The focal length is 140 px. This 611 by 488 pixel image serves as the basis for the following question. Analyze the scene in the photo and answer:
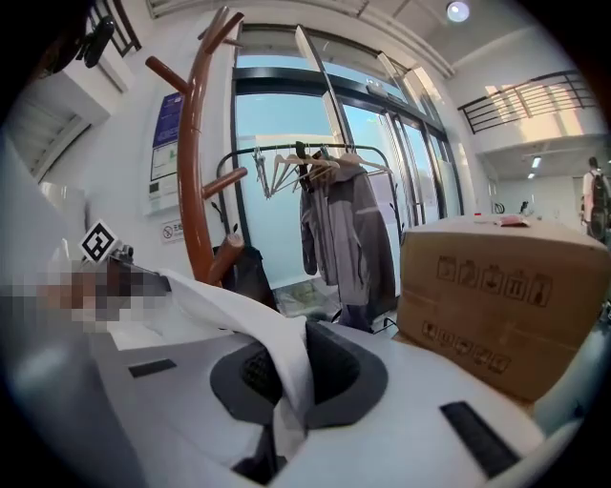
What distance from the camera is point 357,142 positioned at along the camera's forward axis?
1198 millimetres

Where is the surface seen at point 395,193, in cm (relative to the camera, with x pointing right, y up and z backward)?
(61.0, 37.2, -85.7)

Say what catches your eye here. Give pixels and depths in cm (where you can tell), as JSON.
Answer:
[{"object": "rack", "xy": [190, 161], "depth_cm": 13.8}, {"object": "fabric", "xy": [282, 367]}]

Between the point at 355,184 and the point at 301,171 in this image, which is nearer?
the point at 355,184

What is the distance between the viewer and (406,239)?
25.1 centimetres

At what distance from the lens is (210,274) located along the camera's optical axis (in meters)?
0.148

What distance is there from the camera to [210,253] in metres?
0.158

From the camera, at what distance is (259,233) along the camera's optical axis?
0.979 metres

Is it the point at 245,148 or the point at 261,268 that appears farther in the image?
the point at 245,148

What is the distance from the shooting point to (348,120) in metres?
1.163

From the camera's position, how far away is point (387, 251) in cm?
58.1

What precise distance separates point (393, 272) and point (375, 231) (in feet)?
0.693

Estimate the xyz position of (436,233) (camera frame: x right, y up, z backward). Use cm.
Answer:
(21.9, 2.2, -19.2)

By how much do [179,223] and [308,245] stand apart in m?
0.767

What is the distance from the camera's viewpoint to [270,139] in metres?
1.011

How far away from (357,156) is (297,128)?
2.523 ft

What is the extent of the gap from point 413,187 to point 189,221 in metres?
2.028
